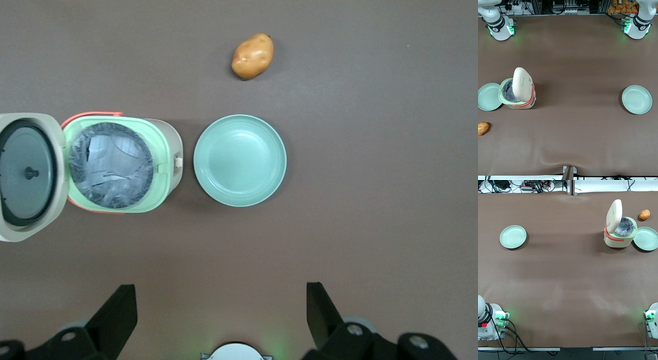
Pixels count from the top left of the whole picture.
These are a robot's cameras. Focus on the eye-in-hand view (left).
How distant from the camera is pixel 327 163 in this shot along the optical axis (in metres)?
0.636

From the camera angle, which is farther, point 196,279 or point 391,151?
point 196,279

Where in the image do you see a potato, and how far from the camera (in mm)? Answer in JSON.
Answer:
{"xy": [253, 57], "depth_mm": 545}

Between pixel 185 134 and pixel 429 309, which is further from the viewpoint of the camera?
pixel 429 309

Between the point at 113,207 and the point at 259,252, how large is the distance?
1.154 feet

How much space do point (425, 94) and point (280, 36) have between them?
0.329 metres

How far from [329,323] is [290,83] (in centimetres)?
56.6

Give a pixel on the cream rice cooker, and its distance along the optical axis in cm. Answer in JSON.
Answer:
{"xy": [120, 169], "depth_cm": 46.1}

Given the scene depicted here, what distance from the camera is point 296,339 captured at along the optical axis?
0.727 m

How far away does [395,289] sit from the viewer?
694 mm

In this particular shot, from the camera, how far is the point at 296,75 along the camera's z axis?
60.1 centimetres

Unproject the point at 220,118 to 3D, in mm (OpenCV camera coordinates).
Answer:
(-47, -134, 622)

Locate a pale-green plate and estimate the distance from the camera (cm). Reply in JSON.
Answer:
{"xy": [239, 159], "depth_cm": 63.1}

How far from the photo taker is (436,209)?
2.137ft

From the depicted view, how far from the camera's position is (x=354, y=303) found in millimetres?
704

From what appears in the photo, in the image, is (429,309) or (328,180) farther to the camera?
(429,309)

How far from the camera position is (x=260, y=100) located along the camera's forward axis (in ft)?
2.011

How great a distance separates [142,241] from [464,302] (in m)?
0.795

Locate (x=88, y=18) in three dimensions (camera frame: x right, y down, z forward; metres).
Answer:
(-0.318, -0.334, 0.588)

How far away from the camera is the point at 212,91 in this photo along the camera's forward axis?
0.611 metres
